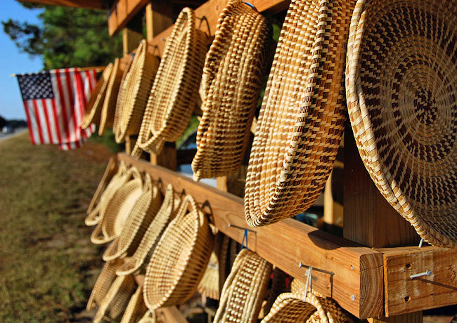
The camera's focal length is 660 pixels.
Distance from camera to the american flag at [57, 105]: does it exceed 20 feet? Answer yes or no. no
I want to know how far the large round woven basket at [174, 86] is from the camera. around 6.3 feet
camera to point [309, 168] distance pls around 4.2 feet
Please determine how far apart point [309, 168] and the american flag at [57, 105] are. around 8.1 feet
